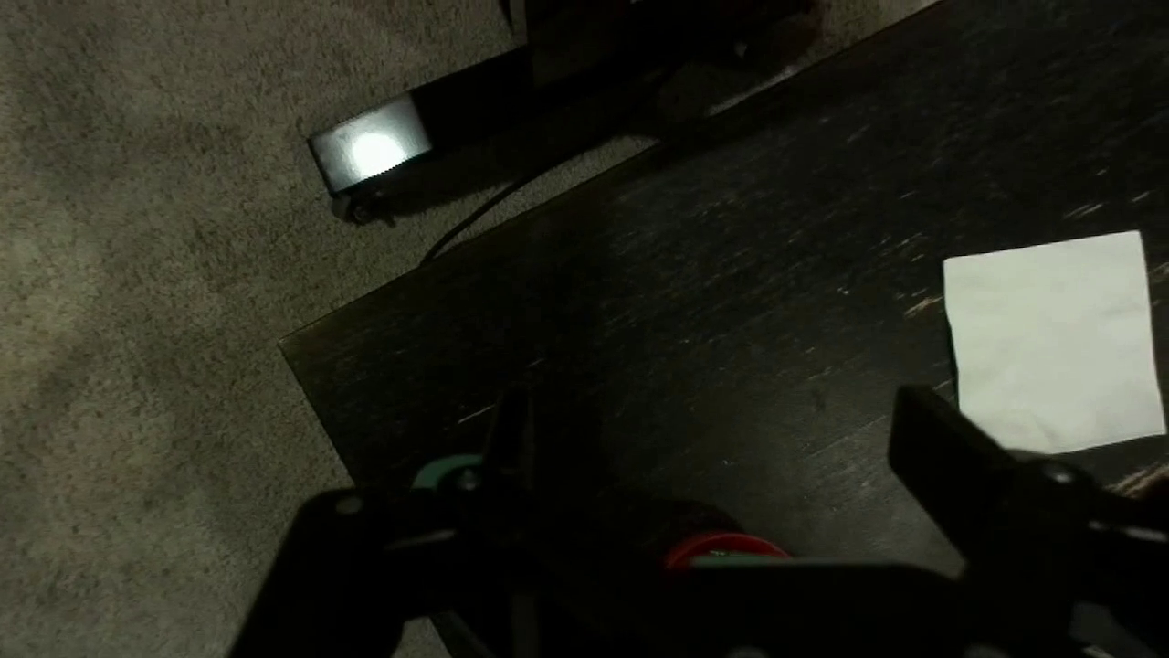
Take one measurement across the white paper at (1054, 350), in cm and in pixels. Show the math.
Real span ≈ 16.7 cm
Edge pixels: (1040, 245), (1069, 452)
Span in the image = sqrt((1069 - 1040)^2 + (452 - 245)^2) = 209 px
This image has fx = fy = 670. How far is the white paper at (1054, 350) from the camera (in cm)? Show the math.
Distance from the camera = focal length * real span / span in the image = 670 * 16.7 / 209 = 53.5 cm
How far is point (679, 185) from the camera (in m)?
0.511
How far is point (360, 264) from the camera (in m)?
0.930
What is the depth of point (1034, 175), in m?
0.524
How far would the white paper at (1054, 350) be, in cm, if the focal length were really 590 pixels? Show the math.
Distance from the camera = focal length * real span / span in the image = 590 * 16.7 / 209 = 47.1 cm
